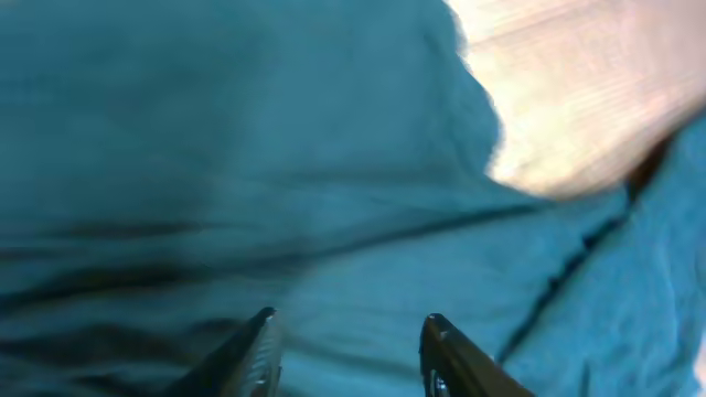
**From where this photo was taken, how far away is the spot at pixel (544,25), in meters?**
0.253

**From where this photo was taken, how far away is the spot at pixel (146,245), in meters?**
0.187

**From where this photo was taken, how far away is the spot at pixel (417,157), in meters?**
0.231

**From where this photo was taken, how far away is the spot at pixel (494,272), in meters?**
0.260

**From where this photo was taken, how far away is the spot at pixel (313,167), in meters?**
0.211

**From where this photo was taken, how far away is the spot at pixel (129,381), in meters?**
0.191

